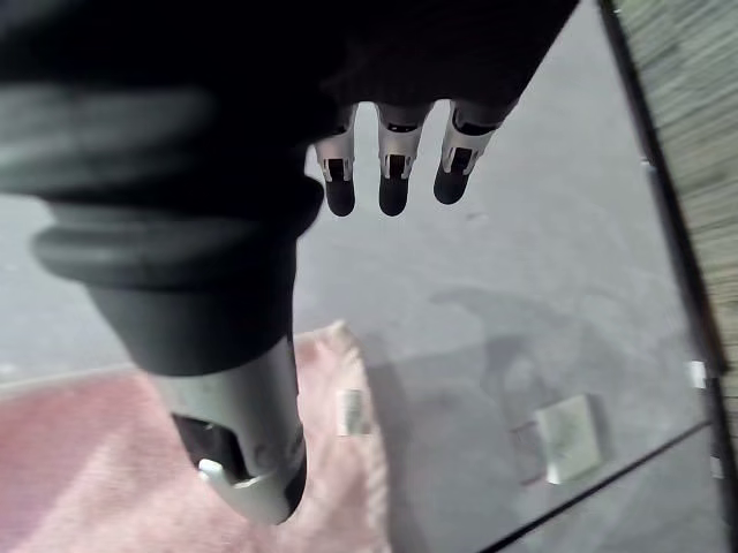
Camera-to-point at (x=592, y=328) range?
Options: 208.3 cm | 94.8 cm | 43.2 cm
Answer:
43.2 cm
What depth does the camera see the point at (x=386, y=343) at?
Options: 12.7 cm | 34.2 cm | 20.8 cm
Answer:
34.2 cm
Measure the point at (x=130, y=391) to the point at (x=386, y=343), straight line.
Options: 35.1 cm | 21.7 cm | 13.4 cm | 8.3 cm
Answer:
21.7 cm
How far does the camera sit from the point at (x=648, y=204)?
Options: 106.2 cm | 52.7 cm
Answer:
52.7 cm
